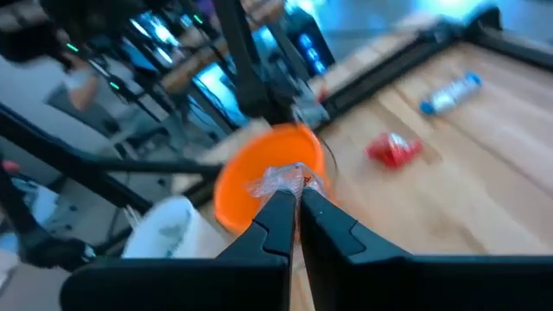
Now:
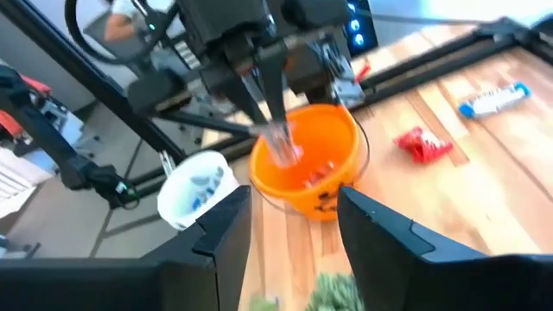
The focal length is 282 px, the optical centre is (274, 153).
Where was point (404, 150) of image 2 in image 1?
[375, 159]
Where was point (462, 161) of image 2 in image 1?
[434, 158]
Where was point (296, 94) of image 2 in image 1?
[257, 122]
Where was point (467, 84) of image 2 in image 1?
[421, 83]
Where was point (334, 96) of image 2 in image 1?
[296, 118]
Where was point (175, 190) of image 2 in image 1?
[143, 244]
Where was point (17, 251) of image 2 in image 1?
out of view
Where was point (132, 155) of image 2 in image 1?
[111, 219]
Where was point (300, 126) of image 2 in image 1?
[262, 153]
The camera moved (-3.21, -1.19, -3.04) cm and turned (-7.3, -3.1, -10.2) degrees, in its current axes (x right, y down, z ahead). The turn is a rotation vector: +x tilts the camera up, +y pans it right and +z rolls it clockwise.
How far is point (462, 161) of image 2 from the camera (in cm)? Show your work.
In image 1: (434, 158)
Lens distortion: small
Without the rotation = (434, 158) rotated by (7.3, 3.1, 10.2) degrees = (454, 152)
Parallax in y = 152 − 161 = -9 px, too small to triangulate
Depth ≈ 42.1 cm
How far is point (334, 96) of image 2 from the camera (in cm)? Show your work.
In image 1: (296, 118)
Lens distortion: small
Without the rotation = (296, 118) rotated by (7.3, 3.1, 10.2) degrees = (321, 87)
Parallax in x = 321 − 334 = -13 px
Pixels from centre = 321 − 274 = 47 px
Depth = (focal length × move right − pixels from centre × move ahead) ÷ parallax = (282 × (-3.21) − 47 × (-3.04)) ÷ (-13) = (-905.22 − (-142.88)) ÷ (-13) = -762.34 ÷ (-13) = 58.6 cm
